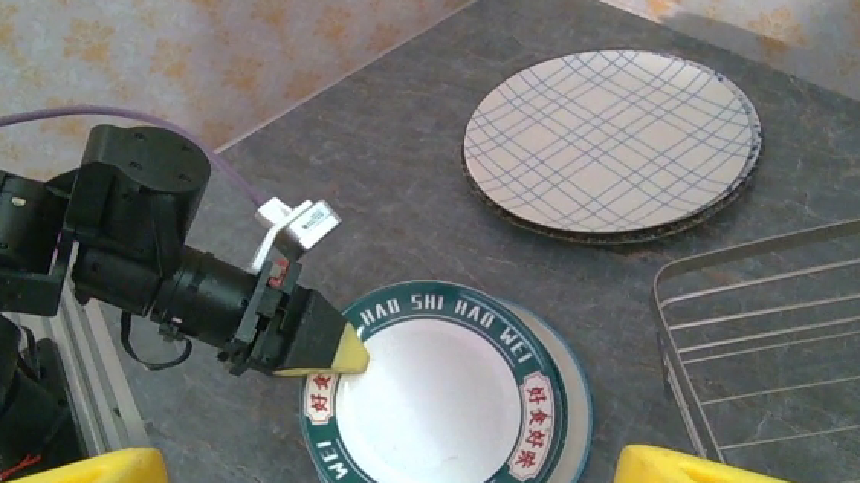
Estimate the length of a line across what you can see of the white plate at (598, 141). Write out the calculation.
Actual size ≈ 26.0 cm
Edges: (465, 142), (761, 142)
Size in pixels = 761 - 465 = 296 px
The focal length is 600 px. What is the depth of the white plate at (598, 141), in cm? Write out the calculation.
Depth = focal length * actual size / size in pixels = 600 * 26.0 / 296 = 52.7 cm
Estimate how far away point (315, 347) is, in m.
0.408
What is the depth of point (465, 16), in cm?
80.8
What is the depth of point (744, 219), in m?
0.502
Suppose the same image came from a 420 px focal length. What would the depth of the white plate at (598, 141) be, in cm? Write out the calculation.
Depth = focal length * actual size / size in pixels = 420 * 26.0 / 296 = 36.9 cm
